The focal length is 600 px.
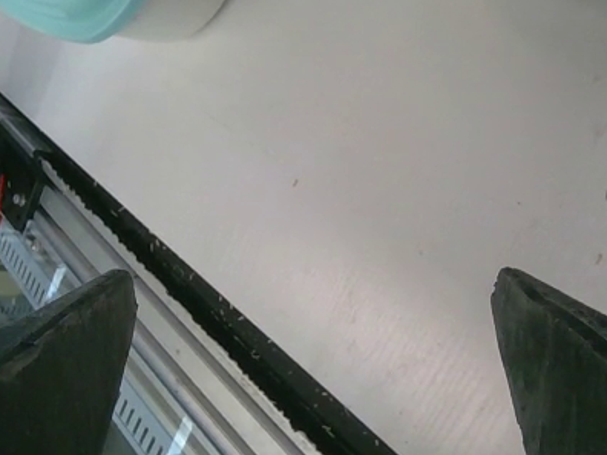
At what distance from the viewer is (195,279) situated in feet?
1.581

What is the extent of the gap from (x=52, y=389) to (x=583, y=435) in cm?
9.1

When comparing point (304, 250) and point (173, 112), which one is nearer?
point (304, 250)

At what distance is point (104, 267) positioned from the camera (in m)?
0.544

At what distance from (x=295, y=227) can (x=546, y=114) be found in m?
0.177

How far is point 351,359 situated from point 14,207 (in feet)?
1.425

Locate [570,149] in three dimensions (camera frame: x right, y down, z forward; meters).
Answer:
(0.137, -0.040, 0.301)

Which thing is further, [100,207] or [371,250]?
[100,207]

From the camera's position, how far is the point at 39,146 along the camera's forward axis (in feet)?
2.054

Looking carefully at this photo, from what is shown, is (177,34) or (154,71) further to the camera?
(154,71)

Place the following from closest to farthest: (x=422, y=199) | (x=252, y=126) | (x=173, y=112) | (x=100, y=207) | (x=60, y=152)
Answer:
1. (x=422, y=199)
2. (x=252, y=126)
3. (x=173, y=112)
4. (x=100, y=207)
5. (x=60, y=152)

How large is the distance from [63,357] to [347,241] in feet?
0.930

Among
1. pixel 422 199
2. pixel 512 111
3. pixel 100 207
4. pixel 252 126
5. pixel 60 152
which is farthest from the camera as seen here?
pixel 60 152

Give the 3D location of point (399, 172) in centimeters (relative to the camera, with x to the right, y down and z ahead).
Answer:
(5.8, -3.4, 36.2)

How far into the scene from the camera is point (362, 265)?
374 millimetres

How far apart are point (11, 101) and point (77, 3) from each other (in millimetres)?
325

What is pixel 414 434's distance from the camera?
0.345m

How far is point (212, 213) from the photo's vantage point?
0.461 meters

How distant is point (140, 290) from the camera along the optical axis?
1.670 feet

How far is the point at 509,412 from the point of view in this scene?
12.32 inches

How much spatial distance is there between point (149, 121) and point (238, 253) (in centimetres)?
15.7

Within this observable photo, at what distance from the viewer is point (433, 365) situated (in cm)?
34.2

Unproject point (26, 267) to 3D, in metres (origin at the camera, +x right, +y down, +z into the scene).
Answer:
(-0.286, 0.041, 0.626)
